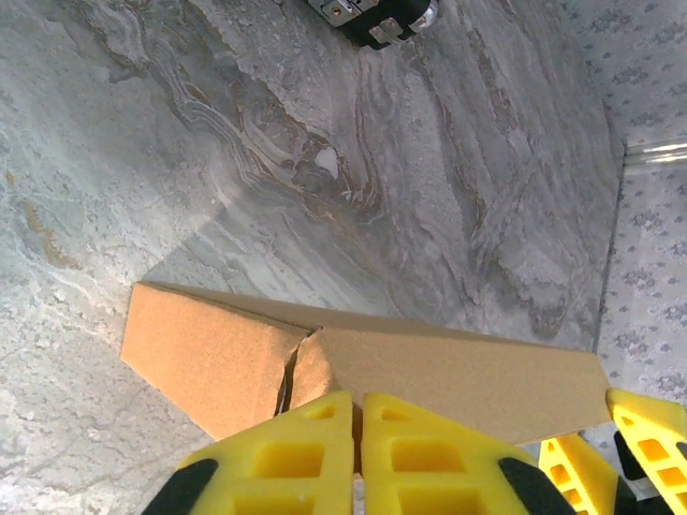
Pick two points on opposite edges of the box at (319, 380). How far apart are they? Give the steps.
Physical size ≈ 23.1 cm
Opposite edges: (121, 350), (600, 423)
Size in pixels = √((600 − 121)² + (423 − 350)²) = 485 px
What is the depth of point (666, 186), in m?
0.769
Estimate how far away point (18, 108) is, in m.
0.174
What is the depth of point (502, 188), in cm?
45.3
